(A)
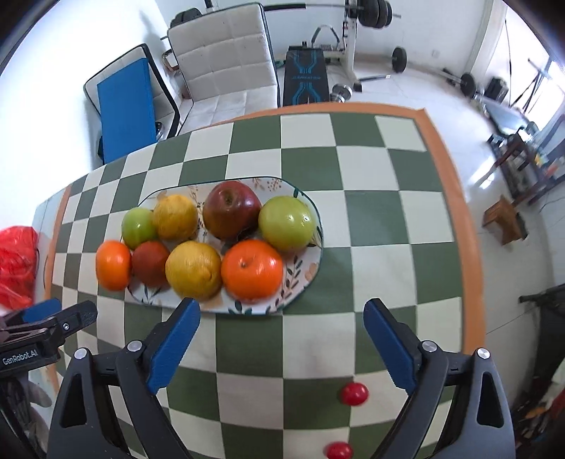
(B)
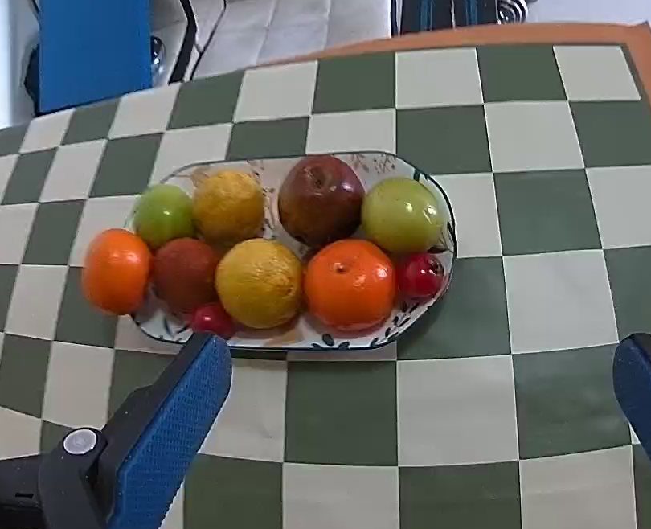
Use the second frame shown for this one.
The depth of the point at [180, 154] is 461 millimeters.
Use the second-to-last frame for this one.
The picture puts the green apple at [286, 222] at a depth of 198 millimeters.
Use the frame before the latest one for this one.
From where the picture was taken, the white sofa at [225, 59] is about 636 millimeters away.
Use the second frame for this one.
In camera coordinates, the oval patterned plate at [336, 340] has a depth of 329 millimeters.
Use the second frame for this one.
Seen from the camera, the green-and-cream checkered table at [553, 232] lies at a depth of 343 millimeters.
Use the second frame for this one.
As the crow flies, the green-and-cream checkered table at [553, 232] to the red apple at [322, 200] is 174 millimeters.
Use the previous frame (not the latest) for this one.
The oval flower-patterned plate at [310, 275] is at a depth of 211 millimeters.
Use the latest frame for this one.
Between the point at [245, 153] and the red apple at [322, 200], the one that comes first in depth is the red apple at [322, 200].
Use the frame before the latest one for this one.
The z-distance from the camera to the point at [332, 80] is 1354 millimeters.
